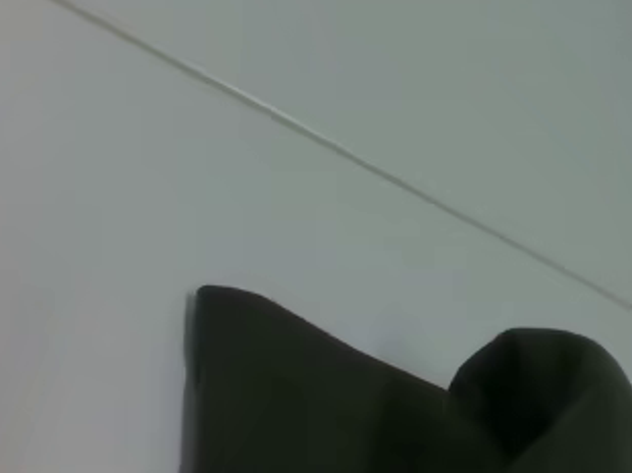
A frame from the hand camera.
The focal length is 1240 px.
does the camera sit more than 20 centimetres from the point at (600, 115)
Yes
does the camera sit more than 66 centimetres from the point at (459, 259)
No
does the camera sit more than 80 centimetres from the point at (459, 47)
No
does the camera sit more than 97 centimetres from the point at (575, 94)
No
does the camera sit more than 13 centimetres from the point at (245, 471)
Yes
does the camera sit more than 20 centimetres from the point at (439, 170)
Yes
